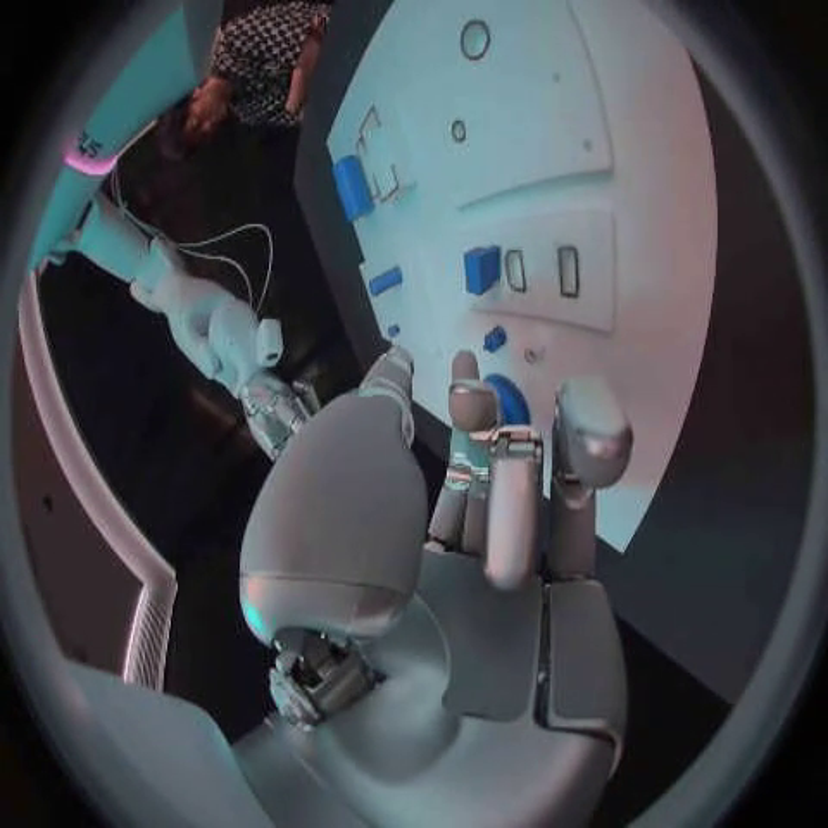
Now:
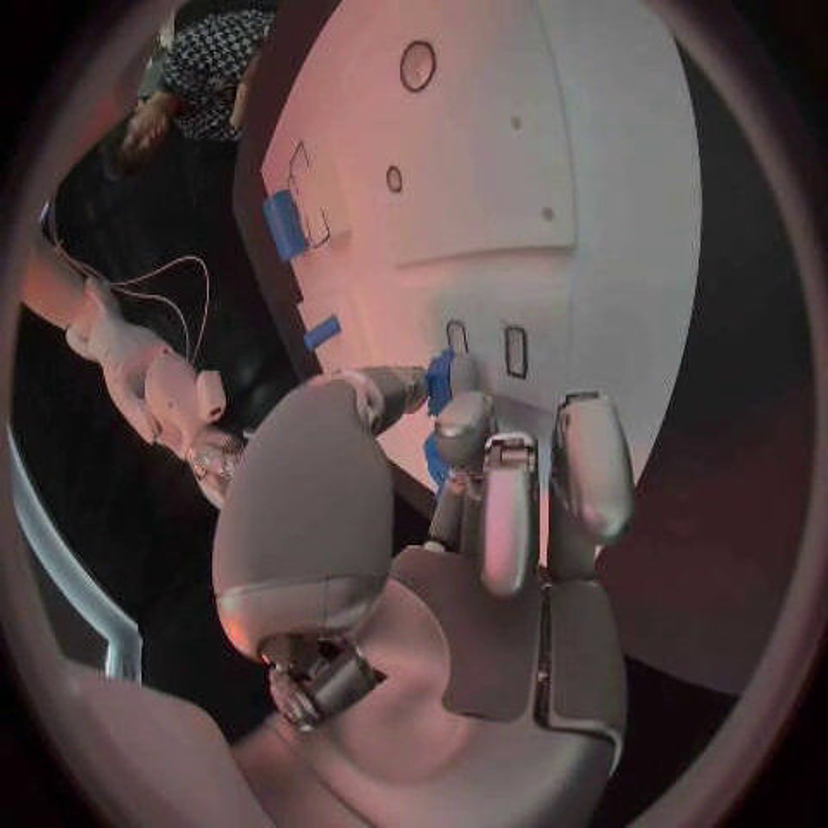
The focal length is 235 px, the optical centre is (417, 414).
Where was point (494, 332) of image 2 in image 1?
[548, 254]
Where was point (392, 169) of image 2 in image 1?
[457, 123]
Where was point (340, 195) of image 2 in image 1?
[407, 151]
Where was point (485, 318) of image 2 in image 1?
[539, 242]
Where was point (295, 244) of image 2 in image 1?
[362, 201]
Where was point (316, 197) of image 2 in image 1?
[385, 152]
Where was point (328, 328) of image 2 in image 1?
[390, 279]
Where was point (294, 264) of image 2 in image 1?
[356, 226]
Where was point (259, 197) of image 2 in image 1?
[325, 166]
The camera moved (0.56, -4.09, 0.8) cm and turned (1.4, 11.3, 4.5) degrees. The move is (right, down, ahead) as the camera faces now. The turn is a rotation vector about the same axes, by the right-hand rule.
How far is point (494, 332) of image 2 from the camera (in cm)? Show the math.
Match in image 1: (548, 254)
Lens distortion: too large to triangulate
Depth ≈ 11.7 cm
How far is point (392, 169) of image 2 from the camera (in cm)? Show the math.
Match in image 1: (457, 123)
Lens distortion: too large to triangulate
Depth ≈ 10.2 cm
